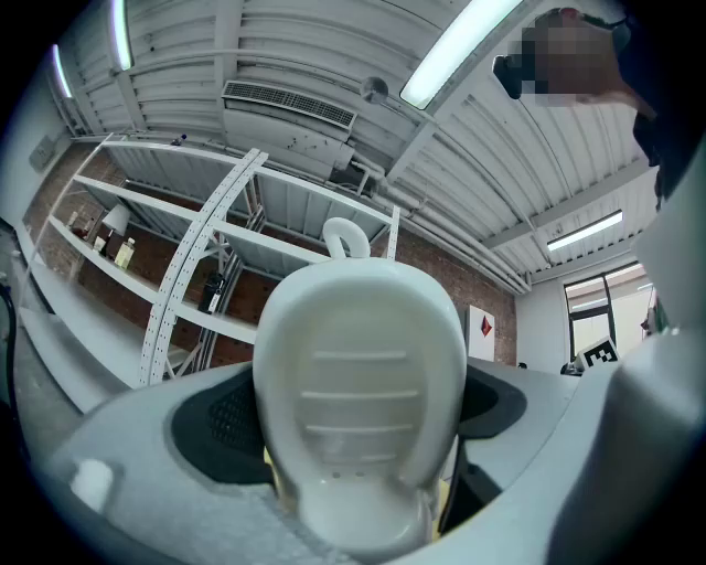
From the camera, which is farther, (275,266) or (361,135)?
(361,135)

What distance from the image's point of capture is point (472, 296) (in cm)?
216.7

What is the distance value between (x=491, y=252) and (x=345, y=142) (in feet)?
8.252

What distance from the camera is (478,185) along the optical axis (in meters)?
1.478

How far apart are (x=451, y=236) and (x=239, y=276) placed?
2309 mm

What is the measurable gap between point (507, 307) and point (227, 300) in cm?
423.0

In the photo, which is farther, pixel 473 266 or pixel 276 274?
pixel 473 266

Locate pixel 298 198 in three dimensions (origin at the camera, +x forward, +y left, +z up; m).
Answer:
(0.975, 0.361, 0.505)

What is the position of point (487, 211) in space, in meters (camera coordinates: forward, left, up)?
(1.741, -1.725, 0.854)

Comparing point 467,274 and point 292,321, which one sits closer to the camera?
point 292,321

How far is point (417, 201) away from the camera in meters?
1.549

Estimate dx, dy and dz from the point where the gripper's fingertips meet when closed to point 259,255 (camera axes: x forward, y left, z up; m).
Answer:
(0.774, 0.560, 0.177)

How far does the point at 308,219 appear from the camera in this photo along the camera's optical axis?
3.850ft

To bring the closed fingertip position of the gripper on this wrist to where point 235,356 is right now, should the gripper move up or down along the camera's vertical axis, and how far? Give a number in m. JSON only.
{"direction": "down", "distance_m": 0.548}

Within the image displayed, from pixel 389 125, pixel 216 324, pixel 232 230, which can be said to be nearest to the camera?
pixel 216 324

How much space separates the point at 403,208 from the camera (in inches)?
66.47

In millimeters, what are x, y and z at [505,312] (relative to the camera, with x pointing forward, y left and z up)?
(2457, -2857, -686)

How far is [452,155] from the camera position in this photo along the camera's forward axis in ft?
4.179

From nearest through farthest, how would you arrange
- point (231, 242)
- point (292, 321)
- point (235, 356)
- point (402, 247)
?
point (292, 321), point (231, 242), point (235, 356), point (402, 247)

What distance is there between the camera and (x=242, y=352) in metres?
1.037

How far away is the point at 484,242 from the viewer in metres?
2.206

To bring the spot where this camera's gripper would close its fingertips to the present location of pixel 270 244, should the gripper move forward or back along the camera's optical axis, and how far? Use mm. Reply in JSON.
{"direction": "forward", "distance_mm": 589}

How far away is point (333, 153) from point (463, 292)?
2343 mm

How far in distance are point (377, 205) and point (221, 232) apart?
57.36 inches

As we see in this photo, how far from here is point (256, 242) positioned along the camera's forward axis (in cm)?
68.0

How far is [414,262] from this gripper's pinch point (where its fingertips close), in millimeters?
1927

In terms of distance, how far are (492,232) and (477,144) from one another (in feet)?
4.770
